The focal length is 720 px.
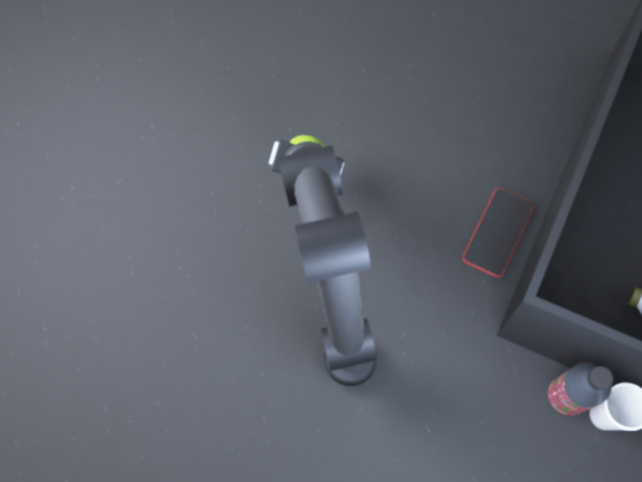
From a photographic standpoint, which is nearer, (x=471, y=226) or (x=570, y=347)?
(x=570, y=347)

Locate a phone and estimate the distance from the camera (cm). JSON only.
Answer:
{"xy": [498, 232], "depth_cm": 124.8}

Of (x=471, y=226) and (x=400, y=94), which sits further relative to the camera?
(x=400, y=94)

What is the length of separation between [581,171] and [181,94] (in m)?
0.754

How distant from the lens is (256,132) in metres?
1.353

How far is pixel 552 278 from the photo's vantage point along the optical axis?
4.003ft

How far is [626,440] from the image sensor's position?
1.128m

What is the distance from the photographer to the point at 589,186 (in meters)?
1.272

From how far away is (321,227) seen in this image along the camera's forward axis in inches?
30.24

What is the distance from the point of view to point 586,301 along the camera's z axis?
120.3 centimetres

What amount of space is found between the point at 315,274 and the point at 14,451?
714 mm

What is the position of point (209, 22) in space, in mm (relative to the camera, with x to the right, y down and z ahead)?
(-222, -436, 1443)

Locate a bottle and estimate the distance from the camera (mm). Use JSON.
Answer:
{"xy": [579, 389], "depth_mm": 1013}

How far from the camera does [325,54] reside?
1402 millimetres

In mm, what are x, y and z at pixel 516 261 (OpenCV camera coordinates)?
(336, 36, 1237)

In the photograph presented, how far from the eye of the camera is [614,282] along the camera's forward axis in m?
1.211

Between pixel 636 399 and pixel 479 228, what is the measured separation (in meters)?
0.370

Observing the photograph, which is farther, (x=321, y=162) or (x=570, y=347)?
(x=570, y=347)

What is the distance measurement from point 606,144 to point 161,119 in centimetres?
82.3

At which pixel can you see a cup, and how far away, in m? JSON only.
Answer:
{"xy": [623, 410], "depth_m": 1.121}
